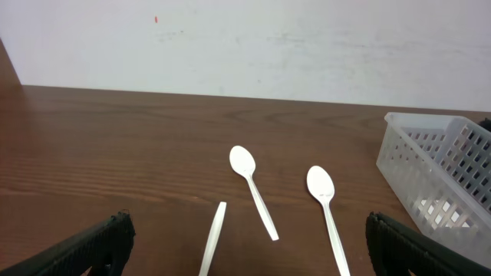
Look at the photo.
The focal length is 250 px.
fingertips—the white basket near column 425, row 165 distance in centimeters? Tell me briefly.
Close to 27.7 centimetres.
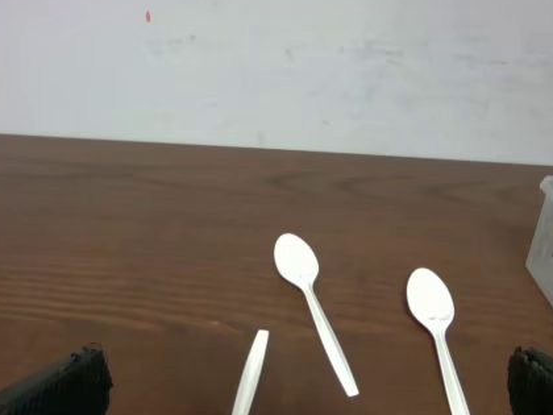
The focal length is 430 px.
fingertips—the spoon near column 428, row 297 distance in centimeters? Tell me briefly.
Close to 28.1 centimetres.
